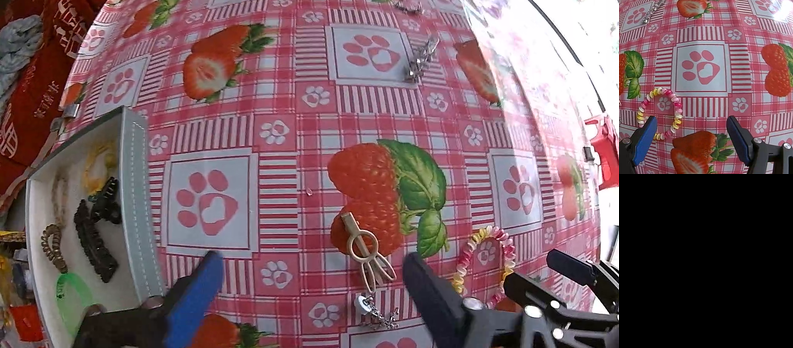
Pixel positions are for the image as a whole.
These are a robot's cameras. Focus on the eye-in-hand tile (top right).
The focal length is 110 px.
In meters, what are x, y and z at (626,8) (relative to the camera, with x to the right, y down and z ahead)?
(-0.181, -0.192, 0.174)

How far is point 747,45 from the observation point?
143 millimetres

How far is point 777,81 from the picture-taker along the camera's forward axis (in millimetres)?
135

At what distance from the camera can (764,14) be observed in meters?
0.147

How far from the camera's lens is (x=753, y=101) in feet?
0.441

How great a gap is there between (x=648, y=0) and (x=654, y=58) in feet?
0.507

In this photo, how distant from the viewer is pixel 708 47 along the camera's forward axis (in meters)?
0.145

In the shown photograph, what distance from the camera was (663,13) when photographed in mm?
160

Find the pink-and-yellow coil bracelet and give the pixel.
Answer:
(659,112)

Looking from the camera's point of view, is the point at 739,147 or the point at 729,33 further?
the point at 729,33

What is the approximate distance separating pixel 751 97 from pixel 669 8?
0.193m

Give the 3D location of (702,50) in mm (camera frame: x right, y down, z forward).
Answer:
(-4, -48, 145)

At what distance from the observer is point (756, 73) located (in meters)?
0.138

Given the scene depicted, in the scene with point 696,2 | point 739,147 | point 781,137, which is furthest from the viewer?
point 696,2

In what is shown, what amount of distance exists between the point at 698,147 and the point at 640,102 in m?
0.102

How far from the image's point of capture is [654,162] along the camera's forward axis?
0.437 feet

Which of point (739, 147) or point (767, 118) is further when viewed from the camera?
point (767, 118)

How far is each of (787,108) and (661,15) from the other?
247 mm
